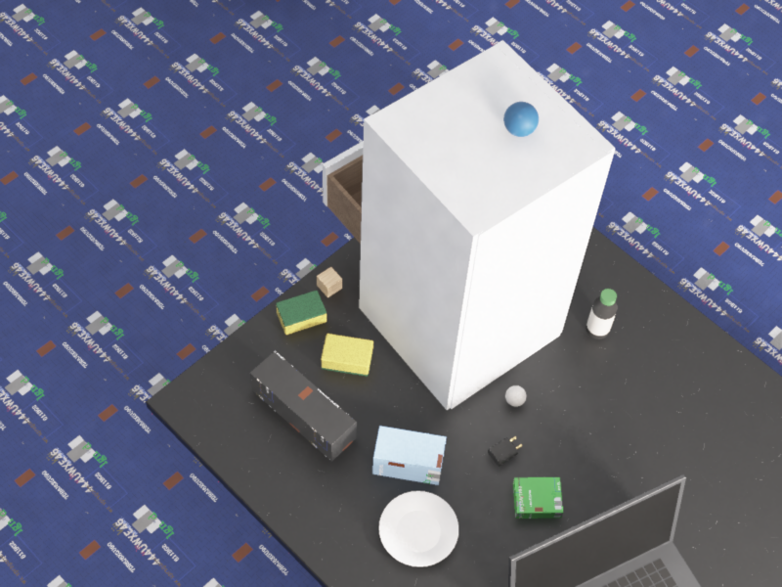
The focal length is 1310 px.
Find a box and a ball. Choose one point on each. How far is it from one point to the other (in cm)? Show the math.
Box: pixel (538, 498), depth ≈ 239.9 cm
Ball: pixel (521, 118), depth ≈ 206.9 cm
Offset across the image ≈ 65.4 cm
Depth offset = 239.9 - 206.9 = 33.0 cm
Total distance = sqrt(offset across the image^2 + depth offset^2) = sqrt(65.4^2 + 33.0^2) = 73.3 cm
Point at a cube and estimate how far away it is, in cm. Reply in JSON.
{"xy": [329, 282], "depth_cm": 261.6}
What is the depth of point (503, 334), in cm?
240.1
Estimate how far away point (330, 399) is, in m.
2.44
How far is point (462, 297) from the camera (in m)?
2.17
